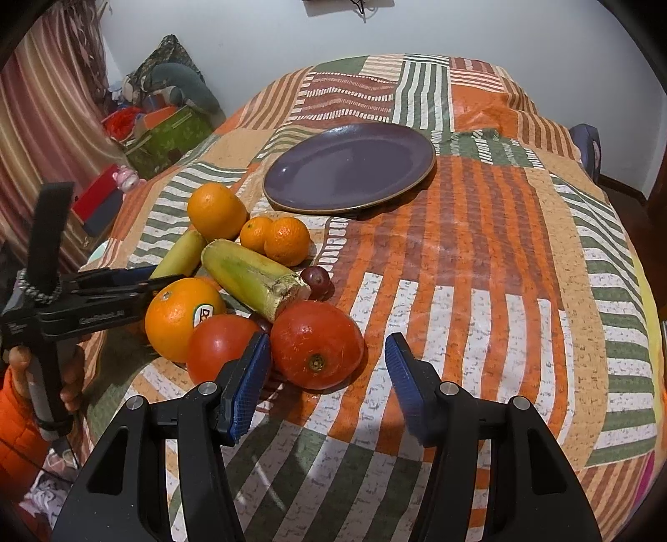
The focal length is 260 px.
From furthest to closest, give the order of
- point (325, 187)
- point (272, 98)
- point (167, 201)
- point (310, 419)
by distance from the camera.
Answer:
1. point (272, 98)
2. point (167, 201)
3. point (325, 187)
4. point (310, 419)

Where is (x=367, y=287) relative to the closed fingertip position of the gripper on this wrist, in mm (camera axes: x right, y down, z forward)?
(26, -29, 36)

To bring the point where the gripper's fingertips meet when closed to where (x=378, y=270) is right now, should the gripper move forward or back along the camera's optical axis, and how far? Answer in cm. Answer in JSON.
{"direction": "forward", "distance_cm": 4.4}

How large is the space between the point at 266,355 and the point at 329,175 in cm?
21.4

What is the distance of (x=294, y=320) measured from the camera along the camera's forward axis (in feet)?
0.380

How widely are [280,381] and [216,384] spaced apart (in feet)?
0.216

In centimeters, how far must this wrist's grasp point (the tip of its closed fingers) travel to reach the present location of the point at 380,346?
2.9

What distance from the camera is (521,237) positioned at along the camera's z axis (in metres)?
0.163

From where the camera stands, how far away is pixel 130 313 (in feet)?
0.454

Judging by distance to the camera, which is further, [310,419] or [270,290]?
[270,290]

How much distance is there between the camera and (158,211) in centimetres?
32.8

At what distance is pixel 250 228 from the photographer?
0.208 metres

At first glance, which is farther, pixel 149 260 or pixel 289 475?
pixel 149 260

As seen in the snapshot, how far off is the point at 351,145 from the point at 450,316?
249 mm

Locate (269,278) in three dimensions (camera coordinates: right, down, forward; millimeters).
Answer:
(-31, 1, 141)

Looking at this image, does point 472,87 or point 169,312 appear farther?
point 472,87

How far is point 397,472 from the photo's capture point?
3.42 inches

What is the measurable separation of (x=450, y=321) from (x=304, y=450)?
0.103 meters

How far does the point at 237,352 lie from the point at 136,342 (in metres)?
0.141

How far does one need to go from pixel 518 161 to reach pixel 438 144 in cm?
10.6

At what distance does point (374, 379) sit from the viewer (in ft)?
0.402

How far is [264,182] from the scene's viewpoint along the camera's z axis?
0.906 feet

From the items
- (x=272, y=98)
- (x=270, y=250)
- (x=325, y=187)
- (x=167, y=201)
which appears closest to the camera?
(x=270, y=250)

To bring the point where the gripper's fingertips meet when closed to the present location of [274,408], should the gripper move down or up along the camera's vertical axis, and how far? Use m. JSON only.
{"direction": "down", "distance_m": 0.033}

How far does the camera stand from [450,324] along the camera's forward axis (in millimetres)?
131

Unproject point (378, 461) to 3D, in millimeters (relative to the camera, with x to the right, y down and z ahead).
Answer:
(24, 83, 93)

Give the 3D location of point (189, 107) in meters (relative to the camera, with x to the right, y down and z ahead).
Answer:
(-0.835, -1.035, 1.168)
